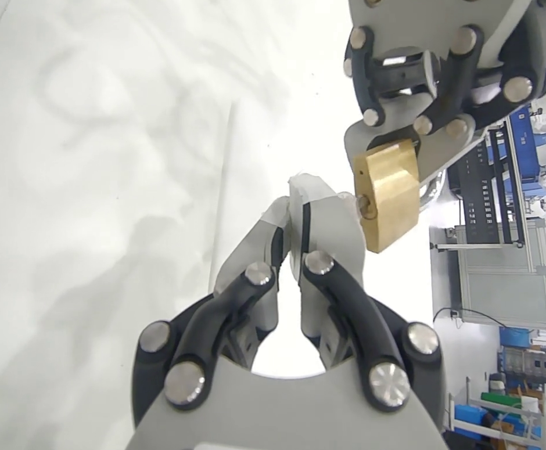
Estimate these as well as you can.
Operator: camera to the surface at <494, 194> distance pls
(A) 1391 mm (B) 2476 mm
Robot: B
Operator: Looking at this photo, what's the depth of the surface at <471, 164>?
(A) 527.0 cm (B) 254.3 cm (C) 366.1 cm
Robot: B
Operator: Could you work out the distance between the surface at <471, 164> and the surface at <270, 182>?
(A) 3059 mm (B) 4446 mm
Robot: A
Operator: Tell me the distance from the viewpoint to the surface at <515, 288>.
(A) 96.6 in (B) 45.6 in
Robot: A
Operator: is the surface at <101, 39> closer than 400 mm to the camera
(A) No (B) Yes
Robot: B
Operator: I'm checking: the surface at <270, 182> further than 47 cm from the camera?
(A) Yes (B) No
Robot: B
